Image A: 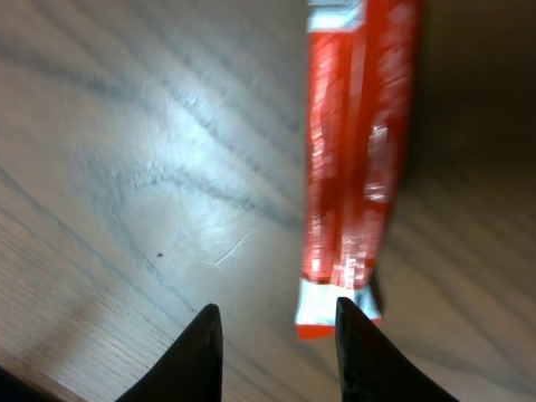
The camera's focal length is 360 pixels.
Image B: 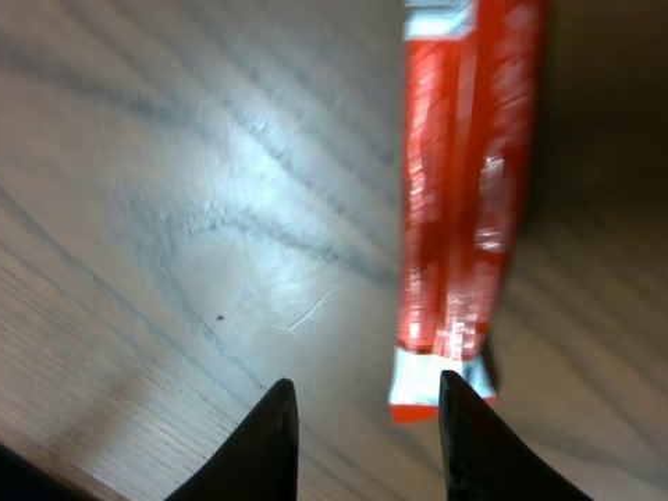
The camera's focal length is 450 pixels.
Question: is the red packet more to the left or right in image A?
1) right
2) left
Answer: 1

